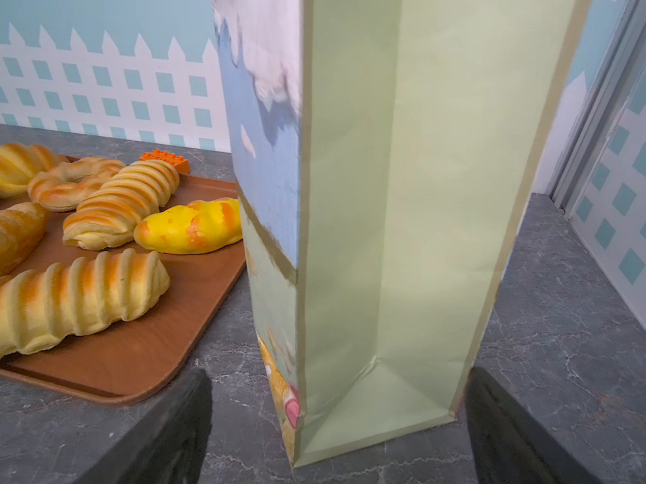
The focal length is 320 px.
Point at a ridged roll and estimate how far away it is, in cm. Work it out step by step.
Pixel: (139, 190)
Edges: (75, 245), (172, 166)
Size in pixels = √((172 - 75)² + (245 - 166)²) = 125 px
Physical size ≈ 13.4 cm
Depth = focal length · physical size / size in pixels = 320 · 13.4 / 125 = 34.3 cm
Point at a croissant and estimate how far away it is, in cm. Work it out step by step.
Pixel: (19, 313)
Edges: (27, 270), (48, 348)
Size in pixels = √((48 - 27)² + (348 - 270)²) = 81 px
Physical size ≈ 5.7 cm
Depth = focal length · physical size / size in pixels = 320 · 5.7 / 81 = 22.5 cm
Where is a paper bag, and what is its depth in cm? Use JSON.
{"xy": [397, 50], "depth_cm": 11.5}
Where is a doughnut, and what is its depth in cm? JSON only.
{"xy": [63, 185], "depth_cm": 36.8}
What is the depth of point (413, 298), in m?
0.16
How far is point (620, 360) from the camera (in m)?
0.26
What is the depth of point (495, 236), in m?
0.13
